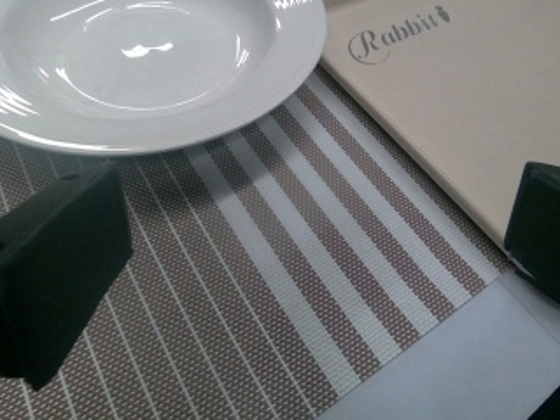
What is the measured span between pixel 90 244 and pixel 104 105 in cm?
16.8

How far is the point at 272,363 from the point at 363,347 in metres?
0.040

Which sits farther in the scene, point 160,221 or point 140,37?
point 140,37

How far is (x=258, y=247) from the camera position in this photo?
18.5 cm

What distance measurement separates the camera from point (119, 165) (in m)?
0.205

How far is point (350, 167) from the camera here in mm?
213

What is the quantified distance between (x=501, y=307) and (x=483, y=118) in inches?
4.82

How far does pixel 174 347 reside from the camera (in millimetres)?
160

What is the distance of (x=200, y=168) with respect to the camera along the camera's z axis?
207 millimetres

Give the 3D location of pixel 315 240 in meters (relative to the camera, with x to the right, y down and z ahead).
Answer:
(0.018, 0.015, 0.188)

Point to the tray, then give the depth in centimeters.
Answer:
[483,112], 23.7 centimeters

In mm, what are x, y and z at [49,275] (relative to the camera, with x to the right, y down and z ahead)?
(-39, 11, 65)

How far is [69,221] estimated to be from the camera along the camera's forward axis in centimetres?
6.9

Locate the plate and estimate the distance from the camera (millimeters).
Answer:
(119, 67), 234 millimeters

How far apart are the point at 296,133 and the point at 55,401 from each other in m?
0.170

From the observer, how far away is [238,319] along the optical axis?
0.548ft

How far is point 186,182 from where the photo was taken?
202mm

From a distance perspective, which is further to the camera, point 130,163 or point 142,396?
point 130,163

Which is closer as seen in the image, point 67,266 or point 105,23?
point 67,266
